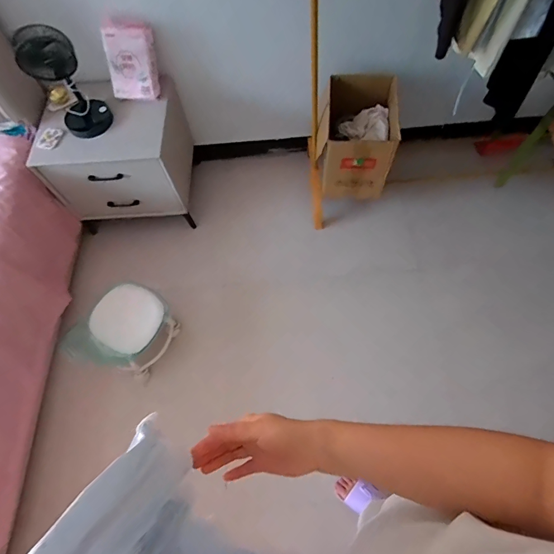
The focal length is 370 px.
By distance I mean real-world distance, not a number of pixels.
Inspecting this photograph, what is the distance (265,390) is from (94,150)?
105.5 cm

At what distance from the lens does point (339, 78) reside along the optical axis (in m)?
1.351

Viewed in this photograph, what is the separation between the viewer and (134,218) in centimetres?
156.4

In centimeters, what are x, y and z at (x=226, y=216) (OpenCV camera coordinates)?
(-22.7, -27.2, 166.2)

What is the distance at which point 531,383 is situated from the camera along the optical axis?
181.7 centimetres

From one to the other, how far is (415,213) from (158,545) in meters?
1.803

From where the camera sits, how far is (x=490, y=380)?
1963 mm

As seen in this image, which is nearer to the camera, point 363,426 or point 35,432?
point 363,426

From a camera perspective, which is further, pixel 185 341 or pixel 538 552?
pixel 185 341

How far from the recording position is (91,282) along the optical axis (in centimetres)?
145.4

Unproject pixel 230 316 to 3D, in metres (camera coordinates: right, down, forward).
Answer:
(-0.182, 0.153, 1.440)

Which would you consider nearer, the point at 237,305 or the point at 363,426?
the point at 363,426

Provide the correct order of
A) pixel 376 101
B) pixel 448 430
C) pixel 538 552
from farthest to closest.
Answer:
1. pixel 376 101
2. pixel 448 430
3. pixel 538 552

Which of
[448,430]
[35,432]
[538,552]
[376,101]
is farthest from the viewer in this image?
[376,101]

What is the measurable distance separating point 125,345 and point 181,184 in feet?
2.184

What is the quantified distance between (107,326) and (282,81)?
1.105 meters

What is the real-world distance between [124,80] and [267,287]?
888mm

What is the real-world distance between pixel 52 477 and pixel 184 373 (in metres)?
0.505

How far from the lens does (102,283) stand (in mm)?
1465

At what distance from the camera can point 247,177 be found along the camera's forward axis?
166.5 centimetres

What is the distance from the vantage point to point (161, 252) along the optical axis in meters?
1.568

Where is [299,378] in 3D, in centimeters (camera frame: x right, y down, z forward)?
(8.5, 38.9, 142.0)

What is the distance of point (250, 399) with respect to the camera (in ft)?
4.631
